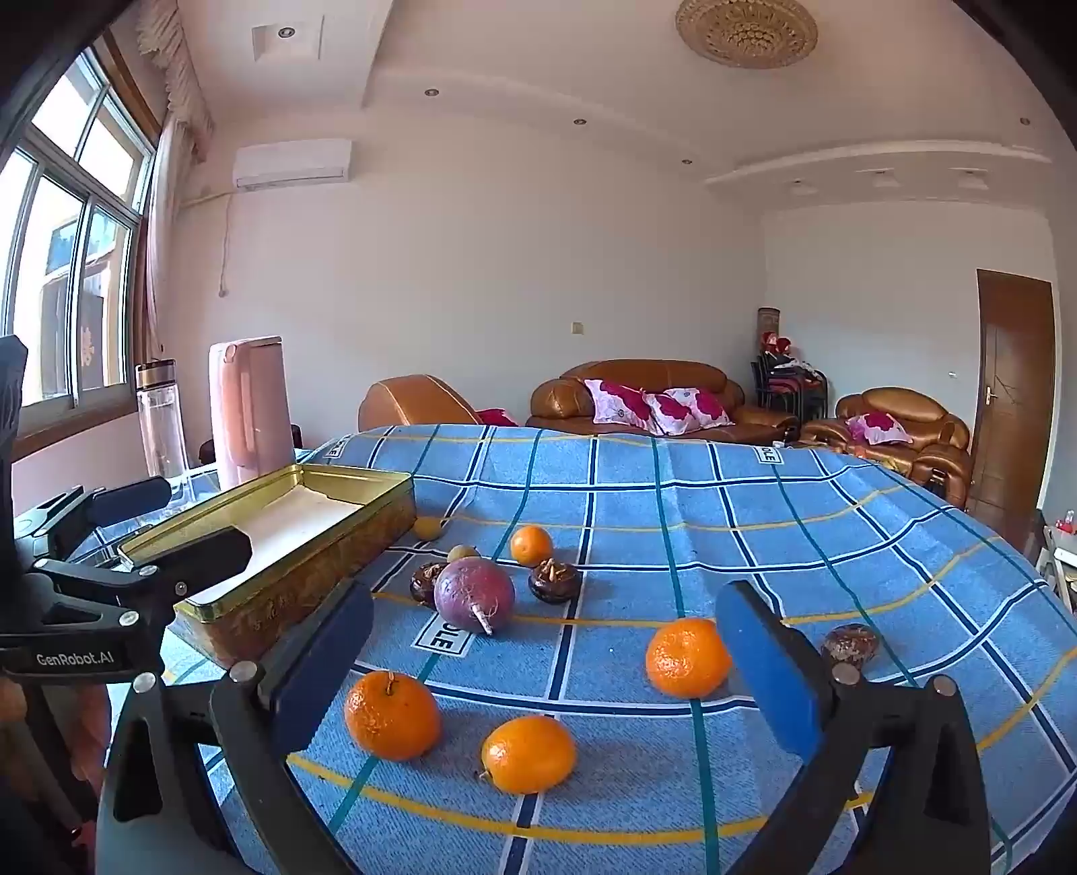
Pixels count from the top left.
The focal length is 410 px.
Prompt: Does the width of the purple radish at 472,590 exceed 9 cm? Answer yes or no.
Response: No.

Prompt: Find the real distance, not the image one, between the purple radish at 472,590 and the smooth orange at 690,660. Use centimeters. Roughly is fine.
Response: About 13 cm.

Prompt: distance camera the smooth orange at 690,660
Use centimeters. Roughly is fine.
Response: About 19 cm.

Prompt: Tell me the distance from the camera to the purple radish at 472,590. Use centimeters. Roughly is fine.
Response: About 24 cm.

